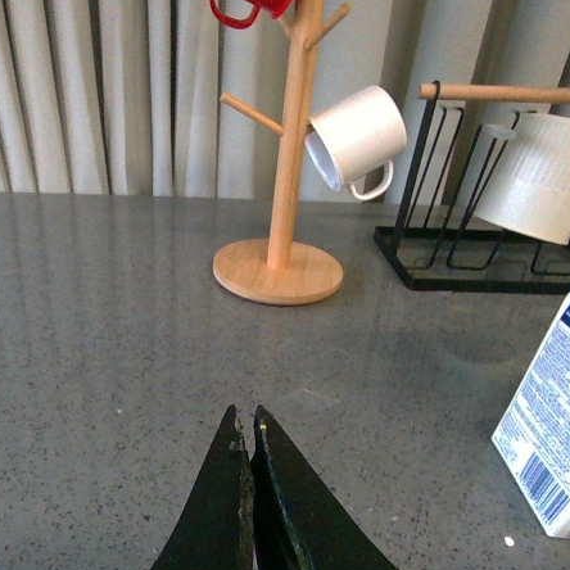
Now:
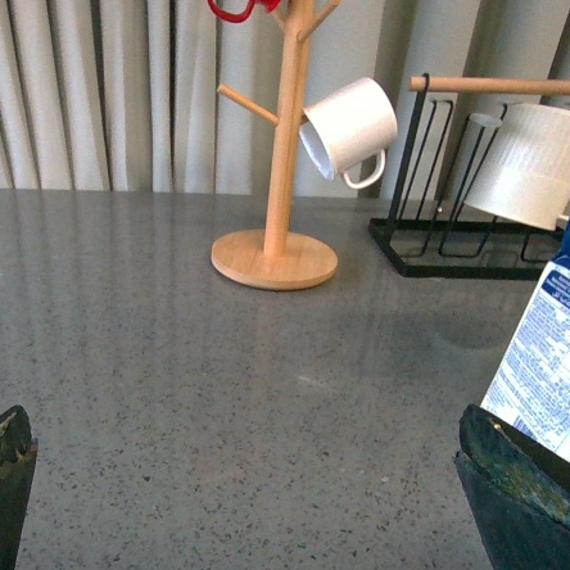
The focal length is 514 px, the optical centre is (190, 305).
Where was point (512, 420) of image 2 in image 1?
[527, 457]
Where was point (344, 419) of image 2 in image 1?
[351, 450]
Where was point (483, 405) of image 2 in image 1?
[495, 435]
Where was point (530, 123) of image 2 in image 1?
[544, 135]
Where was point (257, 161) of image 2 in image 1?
[260, 165]
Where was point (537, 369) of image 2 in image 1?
[555, 405]
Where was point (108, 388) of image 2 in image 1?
[106, 414]
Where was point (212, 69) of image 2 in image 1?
[214, 72]
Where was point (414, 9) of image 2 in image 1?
[422, 11]
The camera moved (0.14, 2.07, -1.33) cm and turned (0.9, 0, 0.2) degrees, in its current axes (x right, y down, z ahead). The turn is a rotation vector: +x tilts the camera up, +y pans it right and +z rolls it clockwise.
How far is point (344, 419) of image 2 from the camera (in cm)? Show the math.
In image 1: (351, 450)
Lens distortion: small
Corrected for the turn = (351, 450) rotated by (-0.9, 0, -0.2) degrees = (352, 458)
Parallax in y = 458 − 419 = 39 px
Pixels from centre = 458 − 305 = 153 px
Depth = (focal length × move down − pixels from centre × move ahead) / parallax = (514 × 2.07 − 153 × (-1.33)) / 39 = (1063.98 − (-203.49)) / 39 = 1267.47 / 39 = 32.5 cm
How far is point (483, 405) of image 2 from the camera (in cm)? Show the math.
In image 1: (495, 435)
Lens distortion: small
Corrected for the turn = (495, 435) rotated by (-0.9, 0, -0.2) degrees = (497, 443)
Parallax in y = 443 − 405 = 38 px
Pixels from centre = 443 − 305 = 138 px
Depth = (focal length × move down − pixels from centre × move ahead) / parallax = (514 × 2.07 − 138 × (-1.33)) / 38 = (1063.98 − (-183.54)) / 38 = 1247.52 / 38 = 32.8 cm
